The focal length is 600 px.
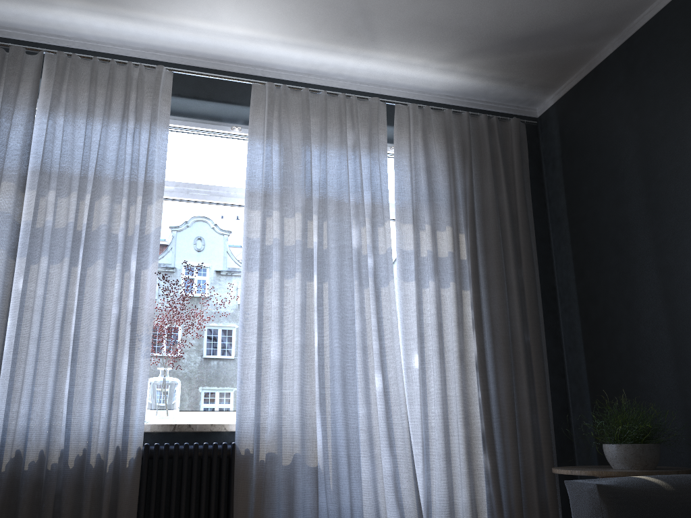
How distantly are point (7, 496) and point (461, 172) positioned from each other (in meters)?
2.96

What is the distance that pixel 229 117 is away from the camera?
3.78 metres

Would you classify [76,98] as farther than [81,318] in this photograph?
Yes

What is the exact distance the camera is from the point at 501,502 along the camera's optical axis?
10.5ft

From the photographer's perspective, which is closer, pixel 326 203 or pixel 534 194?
pixel 326 203

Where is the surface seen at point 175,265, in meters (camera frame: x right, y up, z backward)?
(-1.00, 0.02, -3.50)

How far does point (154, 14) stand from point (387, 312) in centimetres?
207

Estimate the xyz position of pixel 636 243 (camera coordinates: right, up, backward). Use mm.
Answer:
(1588, 139, -3271)

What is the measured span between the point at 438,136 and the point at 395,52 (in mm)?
579

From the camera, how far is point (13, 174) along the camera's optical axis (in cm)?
304

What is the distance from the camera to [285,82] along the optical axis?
149 inches

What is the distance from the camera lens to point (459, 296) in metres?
3.49

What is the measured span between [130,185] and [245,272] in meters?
0.74

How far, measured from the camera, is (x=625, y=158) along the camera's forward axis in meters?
3.39

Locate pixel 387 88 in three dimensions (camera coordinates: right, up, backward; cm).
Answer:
(27, 119, -396)

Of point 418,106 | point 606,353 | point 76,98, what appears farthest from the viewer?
point 418,106

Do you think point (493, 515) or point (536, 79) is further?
point (536, 79)

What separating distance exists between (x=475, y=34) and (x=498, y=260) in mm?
1328

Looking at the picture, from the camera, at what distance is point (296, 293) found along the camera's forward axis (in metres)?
3.25

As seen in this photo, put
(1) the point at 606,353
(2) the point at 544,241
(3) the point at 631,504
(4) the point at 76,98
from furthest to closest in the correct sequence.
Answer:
(2) the point at 544,241 → (1) the point at 606,353 → (4) the point at 76,98 → (3) the point at 631,504

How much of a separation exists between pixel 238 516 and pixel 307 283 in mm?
1205

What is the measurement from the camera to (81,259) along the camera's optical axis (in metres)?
2.99

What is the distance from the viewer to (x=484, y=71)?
3.81 m
